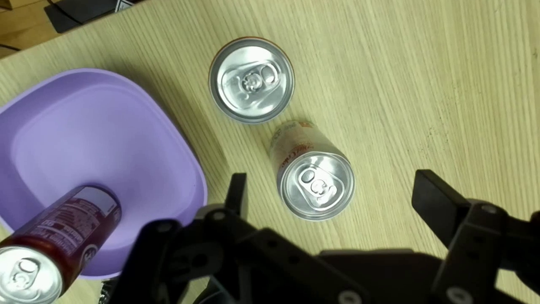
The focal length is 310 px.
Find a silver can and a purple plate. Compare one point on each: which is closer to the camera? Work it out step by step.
Silver can: pixel (312, 165), depth ≈ 21.3 cm
Purple plate: pixel (89, 133), depth ≈ 29.5 cm
Compare the depths: 21.3 < 29.5
Answer: silver can
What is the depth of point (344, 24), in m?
0.289
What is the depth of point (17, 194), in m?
0.298
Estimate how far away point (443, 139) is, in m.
0.327
